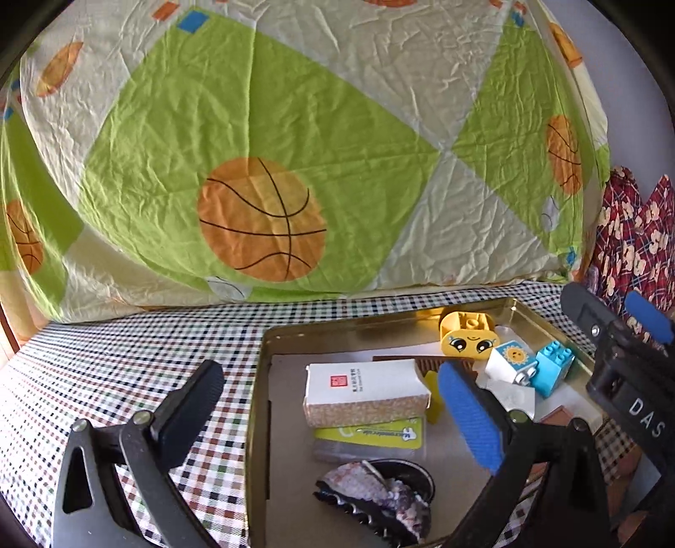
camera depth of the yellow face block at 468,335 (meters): 0.22
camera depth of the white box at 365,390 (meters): 0.15
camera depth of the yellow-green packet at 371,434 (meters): 0.15
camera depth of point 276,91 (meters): 0.23
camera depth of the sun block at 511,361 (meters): 0.18
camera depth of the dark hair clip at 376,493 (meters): 0.10
